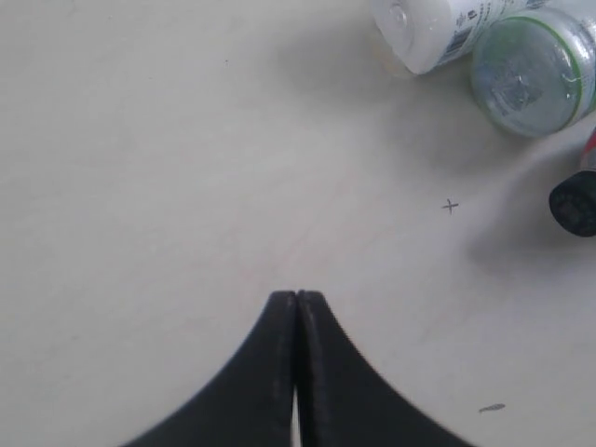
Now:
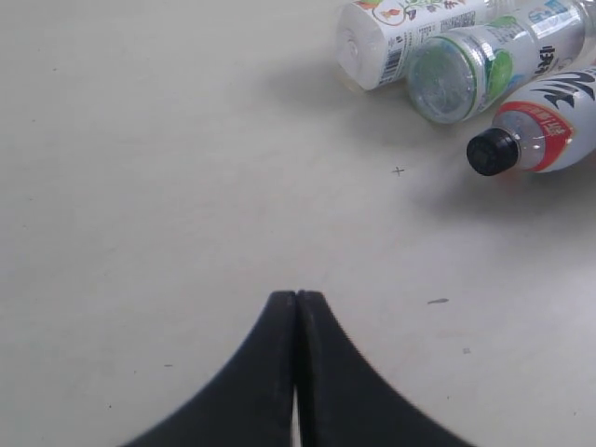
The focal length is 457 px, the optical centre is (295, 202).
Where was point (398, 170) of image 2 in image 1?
[450, 205]
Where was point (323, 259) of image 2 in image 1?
hidden
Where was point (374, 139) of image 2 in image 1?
[422, 153]
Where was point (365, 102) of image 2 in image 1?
[413, 92]
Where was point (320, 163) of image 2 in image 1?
[349, 194]
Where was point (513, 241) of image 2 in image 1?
[595, 316]
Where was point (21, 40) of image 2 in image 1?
out of view
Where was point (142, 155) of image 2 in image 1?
[110, 183]
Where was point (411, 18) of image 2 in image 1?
out of view
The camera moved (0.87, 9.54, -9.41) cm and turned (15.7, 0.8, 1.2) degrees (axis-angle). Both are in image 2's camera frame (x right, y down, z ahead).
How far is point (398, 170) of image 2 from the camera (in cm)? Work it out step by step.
Match in image 1: (450, 205)
Lens distortion: small
With the camera's turn undone = (450, 205) rotated by (-15.7, -0.8, -1.2) degrees = (450, 330)
Disparity in y = 330 - 170 = 160 px
Pixels from centre = 330 - 202 = 128 px
Depth = (focal length * move down - pixels from centre * move ahead) / disparity = (457 * 9.54 - 128 * (-9.41)) / 160 = (4359.78 - (-1204.48)) / 160 = 5564.26 / 160 = 34.8 cm
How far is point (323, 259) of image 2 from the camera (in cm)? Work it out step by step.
Match in image 1: hidden, so can't triangulate
Estimated depth ~ 29.8 cm
